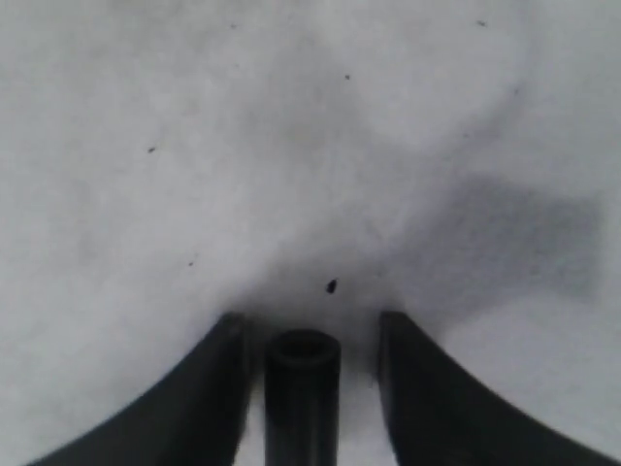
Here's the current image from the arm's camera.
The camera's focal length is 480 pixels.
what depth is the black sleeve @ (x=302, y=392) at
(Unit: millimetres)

105 millimetres.

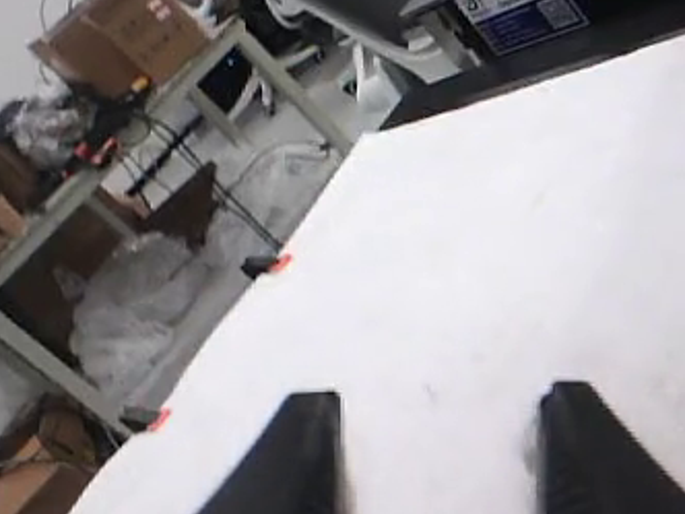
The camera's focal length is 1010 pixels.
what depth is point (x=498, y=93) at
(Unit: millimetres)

774 millimetres.

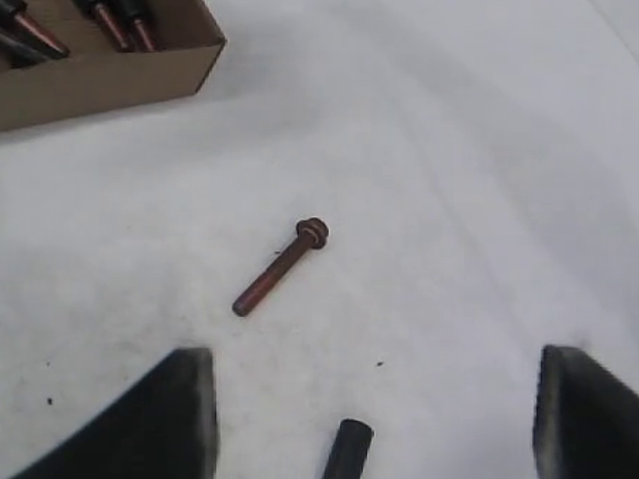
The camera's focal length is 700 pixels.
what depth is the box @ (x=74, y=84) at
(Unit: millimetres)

364 millimetres.

